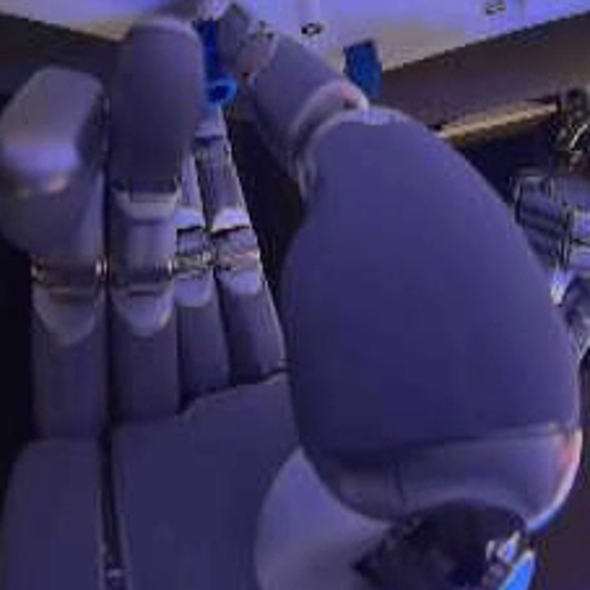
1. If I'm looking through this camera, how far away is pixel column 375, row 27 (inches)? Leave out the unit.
5.8
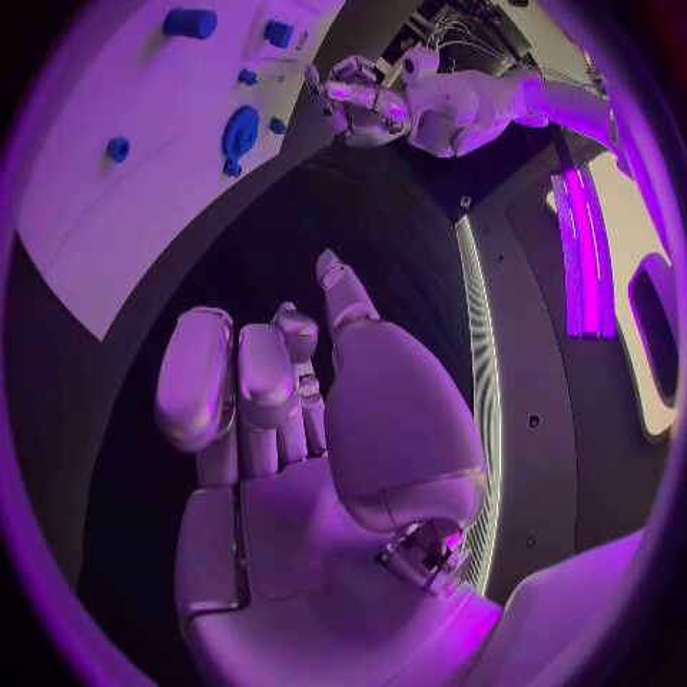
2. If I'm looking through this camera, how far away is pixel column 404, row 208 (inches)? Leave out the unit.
58.4
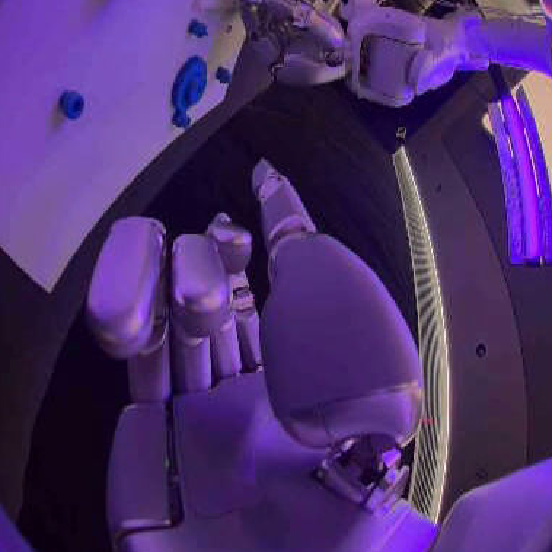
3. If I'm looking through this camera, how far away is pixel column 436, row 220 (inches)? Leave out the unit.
54.5
